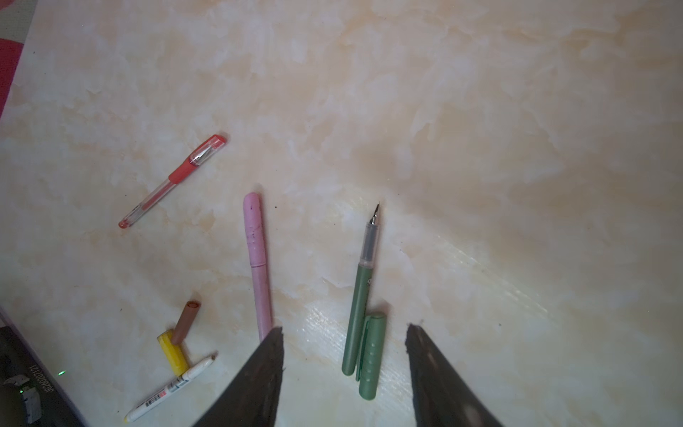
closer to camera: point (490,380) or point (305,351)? Going with point (490,380).
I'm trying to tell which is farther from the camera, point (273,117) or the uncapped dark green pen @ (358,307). point (273,117)
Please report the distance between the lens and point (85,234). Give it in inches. Close to 10.9 inches.
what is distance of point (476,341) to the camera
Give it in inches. That's 6.5 inches.
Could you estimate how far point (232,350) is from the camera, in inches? Maybe 8.7 inches.
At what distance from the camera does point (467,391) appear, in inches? I'd say 2.5 inches.
